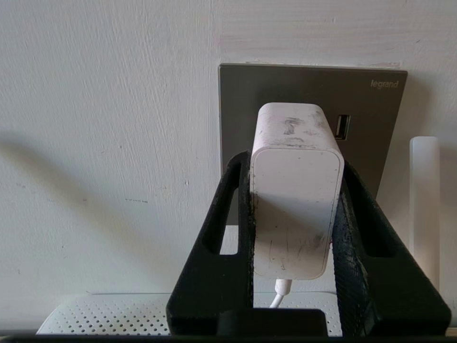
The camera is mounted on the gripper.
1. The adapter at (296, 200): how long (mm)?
About 70 millimeters, I think.
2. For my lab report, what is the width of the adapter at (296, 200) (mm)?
Probably around 29 millimeters.
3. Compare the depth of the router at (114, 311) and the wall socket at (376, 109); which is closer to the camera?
The wall socket is in front.
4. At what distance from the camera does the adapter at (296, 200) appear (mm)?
It's 103 millimeters away.
